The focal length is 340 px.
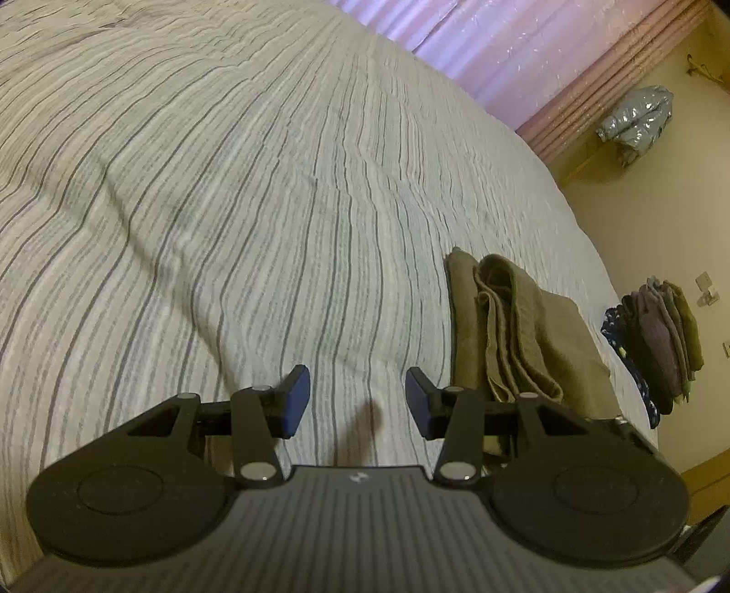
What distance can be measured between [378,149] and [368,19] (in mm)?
1545

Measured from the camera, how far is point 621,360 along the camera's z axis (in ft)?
2.08

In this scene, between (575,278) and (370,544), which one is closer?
(370,544)

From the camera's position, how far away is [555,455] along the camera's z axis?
0.06 meters

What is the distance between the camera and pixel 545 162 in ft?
6.18

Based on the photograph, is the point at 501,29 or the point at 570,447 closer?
the point at 570,447

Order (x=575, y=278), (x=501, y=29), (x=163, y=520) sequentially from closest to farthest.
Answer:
(x=163, y=520) < (x=575, y=278) < (x=501, y=29)

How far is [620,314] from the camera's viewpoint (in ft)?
2.33

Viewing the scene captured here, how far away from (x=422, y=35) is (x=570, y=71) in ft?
2.94

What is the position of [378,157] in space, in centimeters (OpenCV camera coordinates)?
(2.2, -16.2, 38.7)

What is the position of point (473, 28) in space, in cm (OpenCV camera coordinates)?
(59.4, -139.6, 133.5)

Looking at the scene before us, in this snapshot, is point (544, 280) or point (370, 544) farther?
point (544, 280)

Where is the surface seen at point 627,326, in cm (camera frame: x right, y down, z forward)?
(65.6, 8.0, 65.8)

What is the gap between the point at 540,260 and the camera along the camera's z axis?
56.7 centimetres

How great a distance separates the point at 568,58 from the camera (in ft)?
4.41

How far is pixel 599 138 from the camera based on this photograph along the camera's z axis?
1.67 metres

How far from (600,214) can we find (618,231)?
0.646 feet

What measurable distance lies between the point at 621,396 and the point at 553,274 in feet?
0.92

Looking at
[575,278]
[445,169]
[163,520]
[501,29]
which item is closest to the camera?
[163,520]

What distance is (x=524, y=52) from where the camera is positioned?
138.8 centimetres

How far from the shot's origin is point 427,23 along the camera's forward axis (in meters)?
1.34

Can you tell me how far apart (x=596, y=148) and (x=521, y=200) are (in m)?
1.73

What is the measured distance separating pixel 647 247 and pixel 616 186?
51.1 centimetres
